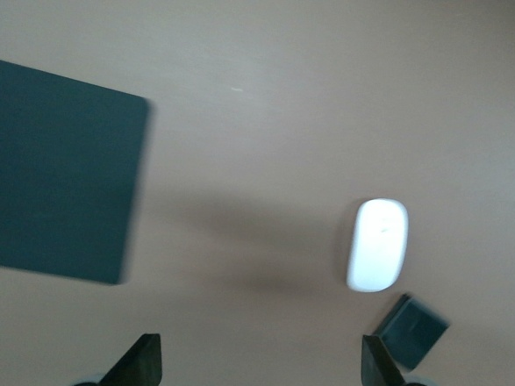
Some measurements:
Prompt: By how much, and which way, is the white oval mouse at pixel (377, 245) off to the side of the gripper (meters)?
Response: Best guess: 0.121m to the right.

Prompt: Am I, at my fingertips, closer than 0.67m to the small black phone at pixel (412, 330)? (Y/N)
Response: Y.

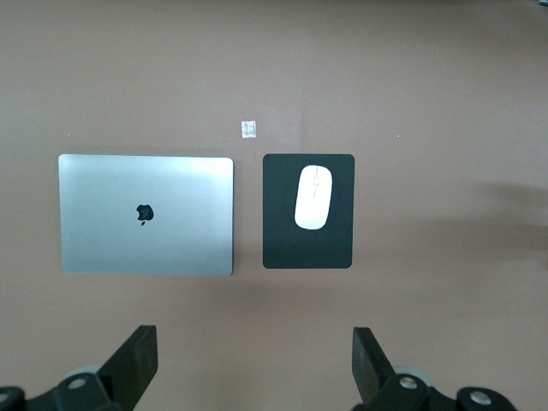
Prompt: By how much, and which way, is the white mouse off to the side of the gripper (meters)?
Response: Best guess: 0.077m to the right.

